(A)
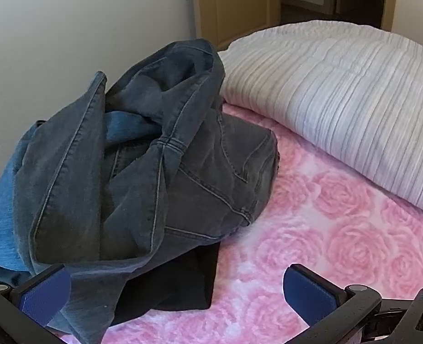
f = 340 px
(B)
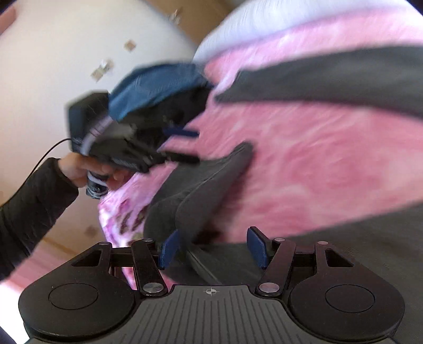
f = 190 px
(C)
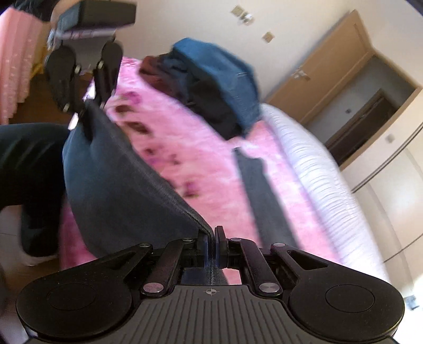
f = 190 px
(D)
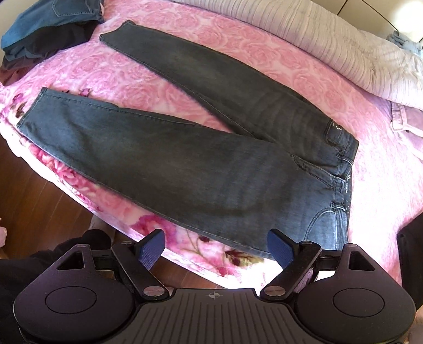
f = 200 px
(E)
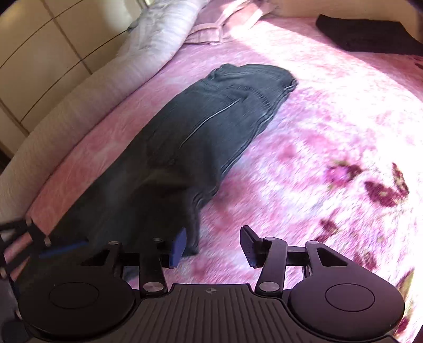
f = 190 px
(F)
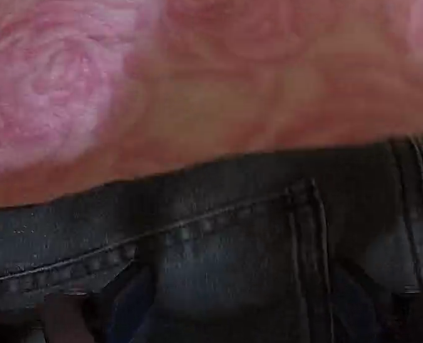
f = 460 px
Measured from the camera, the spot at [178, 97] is 23.0 cm away.
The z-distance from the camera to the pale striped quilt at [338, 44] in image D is 52.6 cm.
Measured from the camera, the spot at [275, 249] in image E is 8.4 cm away.
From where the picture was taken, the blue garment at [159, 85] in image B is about 43.9 cm away.
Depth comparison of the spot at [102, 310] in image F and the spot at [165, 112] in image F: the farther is the spot at [165, 112] in image F.
